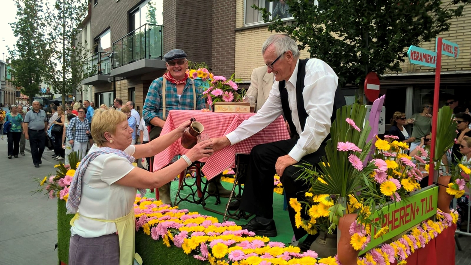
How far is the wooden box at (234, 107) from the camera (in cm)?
311.3
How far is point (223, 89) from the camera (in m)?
3.453
